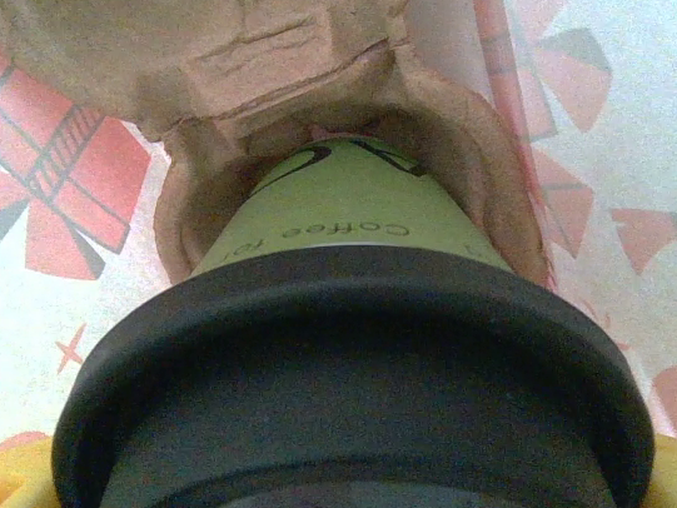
In the comparison between the point at [489, 493] and the point at [404, 203], the closer to the camera is the point at [489, 493].
The distance from the point at [240, 74] to the point at [509, 154] is 7.0 cm.
Looking at the point at [212, 109] and the point at [422, 24], the one further back is the point at [422, 24].
The straight-line distance between the point at [212, 109] and the point at [489, 493] is 10.4 cm.
